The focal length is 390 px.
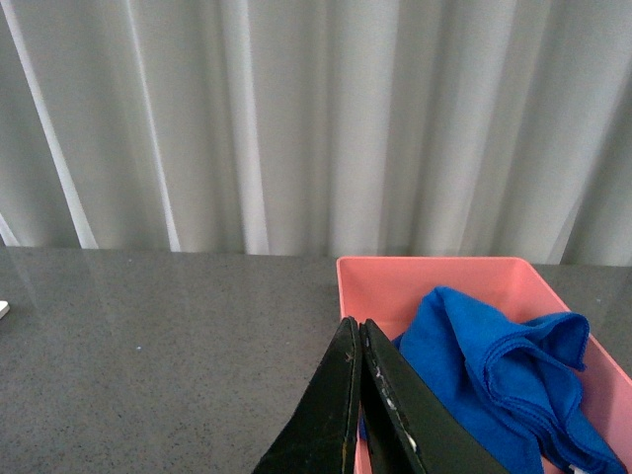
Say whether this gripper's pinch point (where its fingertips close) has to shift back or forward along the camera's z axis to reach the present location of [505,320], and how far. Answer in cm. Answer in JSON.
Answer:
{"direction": "forward", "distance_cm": 26.9}

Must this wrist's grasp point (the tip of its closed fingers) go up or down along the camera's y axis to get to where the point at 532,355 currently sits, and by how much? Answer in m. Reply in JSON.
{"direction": "down", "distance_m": 0.082}

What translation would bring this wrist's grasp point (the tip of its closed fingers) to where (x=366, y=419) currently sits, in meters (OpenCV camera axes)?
(0.002, 0.013, -0.021)

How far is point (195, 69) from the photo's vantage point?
568 mm

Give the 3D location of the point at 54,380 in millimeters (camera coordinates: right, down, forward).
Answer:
(-302, 160, 449)

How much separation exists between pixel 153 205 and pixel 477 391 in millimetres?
582

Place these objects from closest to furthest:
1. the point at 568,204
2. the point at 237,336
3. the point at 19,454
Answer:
1. the point at 19,454
2. the point at 237,336
3. the point at 568,204

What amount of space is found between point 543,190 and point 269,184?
1.437ft

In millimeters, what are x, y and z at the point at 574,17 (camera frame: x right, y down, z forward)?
(337, -294, 509)

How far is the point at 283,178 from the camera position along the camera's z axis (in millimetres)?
632

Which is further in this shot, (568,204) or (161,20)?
(568,204)

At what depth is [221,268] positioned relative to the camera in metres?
0.657

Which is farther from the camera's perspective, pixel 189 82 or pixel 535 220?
pixel 535 220

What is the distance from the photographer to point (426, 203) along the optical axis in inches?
25.84

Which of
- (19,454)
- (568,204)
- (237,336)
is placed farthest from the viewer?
(568,204)

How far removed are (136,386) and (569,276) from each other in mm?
669

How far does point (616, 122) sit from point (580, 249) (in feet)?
0.746

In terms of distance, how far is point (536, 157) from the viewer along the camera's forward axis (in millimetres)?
609

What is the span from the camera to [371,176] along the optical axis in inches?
24.20

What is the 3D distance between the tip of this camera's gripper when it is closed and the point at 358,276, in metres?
0.419

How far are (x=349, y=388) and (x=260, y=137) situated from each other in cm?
55.0

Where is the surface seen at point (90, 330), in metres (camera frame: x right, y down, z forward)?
(-0.302, 0.118, 0.522)

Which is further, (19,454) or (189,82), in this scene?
(189,82)

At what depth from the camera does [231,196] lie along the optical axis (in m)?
0.684

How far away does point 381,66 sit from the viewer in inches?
20.92

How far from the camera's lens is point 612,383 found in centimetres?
35.6

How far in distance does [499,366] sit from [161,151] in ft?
1.740
